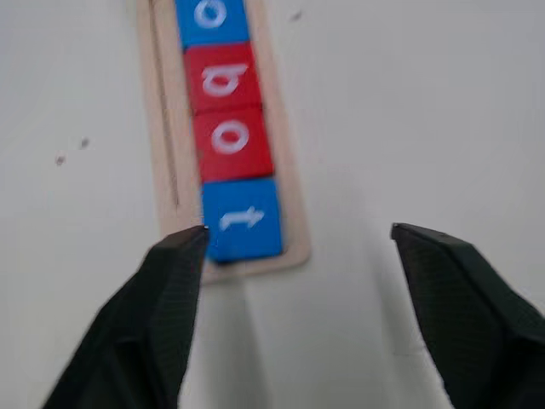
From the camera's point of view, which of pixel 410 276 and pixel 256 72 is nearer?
pixel 410 276

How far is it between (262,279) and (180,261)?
7.0 cm

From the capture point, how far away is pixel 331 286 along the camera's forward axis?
0.15 m

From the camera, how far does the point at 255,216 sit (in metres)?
0.14

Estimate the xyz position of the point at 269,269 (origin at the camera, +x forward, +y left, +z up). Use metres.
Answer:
(0.141, -0.001, -0.028)

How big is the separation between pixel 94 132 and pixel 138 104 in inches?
0.94

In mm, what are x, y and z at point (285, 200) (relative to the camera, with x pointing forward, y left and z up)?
(149, -8, 2)

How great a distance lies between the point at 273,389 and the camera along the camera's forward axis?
0.439ft

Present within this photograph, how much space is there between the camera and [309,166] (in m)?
0.16

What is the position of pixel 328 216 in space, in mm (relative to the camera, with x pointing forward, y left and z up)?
(153, -27, -6)

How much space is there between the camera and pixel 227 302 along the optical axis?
0.14 m

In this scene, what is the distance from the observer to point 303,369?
0.14 meters

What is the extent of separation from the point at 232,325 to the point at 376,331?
6.2 cm

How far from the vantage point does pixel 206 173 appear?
0.14 m

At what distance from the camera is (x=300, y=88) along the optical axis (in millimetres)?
164

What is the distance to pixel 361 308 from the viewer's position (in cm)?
14.5

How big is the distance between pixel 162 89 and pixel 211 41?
0.03 metres

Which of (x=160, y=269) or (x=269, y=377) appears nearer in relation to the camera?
(x=160, y=269)

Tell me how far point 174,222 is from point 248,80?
0.236ft

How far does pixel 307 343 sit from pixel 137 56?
155 millimetres

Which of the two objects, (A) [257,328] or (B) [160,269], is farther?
(A) [257,328]
